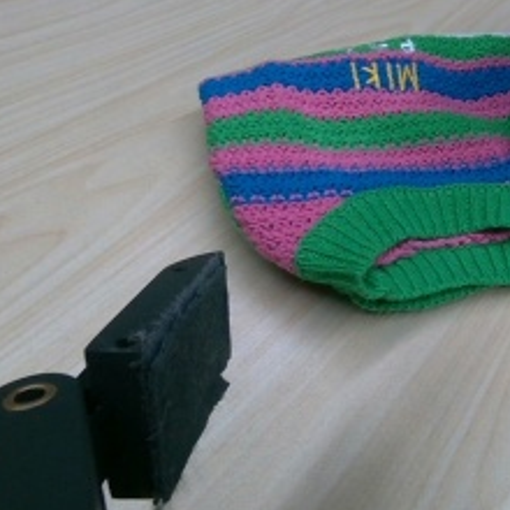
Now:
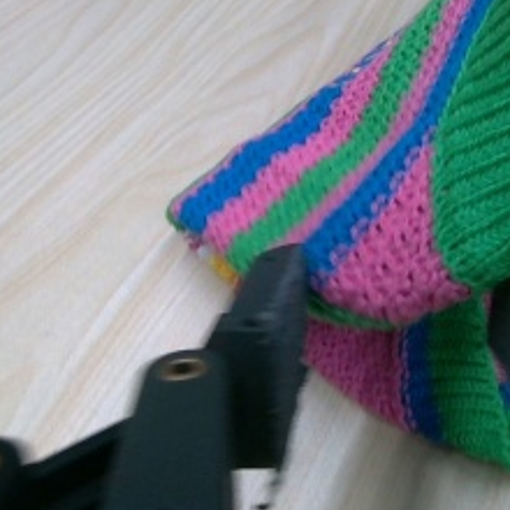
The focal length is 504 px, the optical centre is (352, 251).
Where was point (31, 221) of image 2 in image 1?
[168, 88]
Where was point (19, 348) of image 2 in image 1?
[149, 162]
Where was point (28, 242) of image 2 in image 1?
[164, 101]
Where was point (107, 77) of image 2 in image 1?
[239, 12]
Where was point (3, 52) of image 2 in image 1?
out of view
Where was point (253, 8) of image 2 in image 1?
out of view
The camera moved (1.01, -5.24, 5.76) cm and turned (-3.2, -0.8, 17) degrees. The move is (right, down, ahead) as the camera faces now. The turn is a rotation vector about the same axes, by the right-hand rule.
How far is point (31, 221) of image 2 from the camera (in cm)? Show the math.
Same point in image 1: (168, 88)
Lens distortion: small
Corrected for the turn = (168, 88) rotated by (3.2, 0.8, -17) degrees = (129, 119)
Disparity in y = 119 - 221 = -102 px
Pixels from centre = 119 - 251 = -132 px
Depth = (focal length * move down - pixels from centre * move ahead) / disparity = (504 * (-5.24) - (-132) * 5.76) / (-102) = (-2640.96 - (-760.32)) / (-102) = -1880.64 / (-102) = 18.4 cm
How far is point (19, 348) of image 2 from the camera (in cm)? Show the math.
Same point in image 1: (149, 162)
Lens distortion: small
Corrected for the turn = (149, 162) rotated by (3.2, 0.8, -17) degrees = (134, 196)
Disparity in y = 196 - 348 = -152 px
Pixels from centre = 196 - 251 = -55 px
Depth = (focal length * move down - pixels from centre * move ahead) / disparity = (504 * (-5.24) - (-55) * 5.76) / (-152) = (-2640.96 - (-316.8)) / (-152) = -2324.16 / (-152) = 15.3 cm
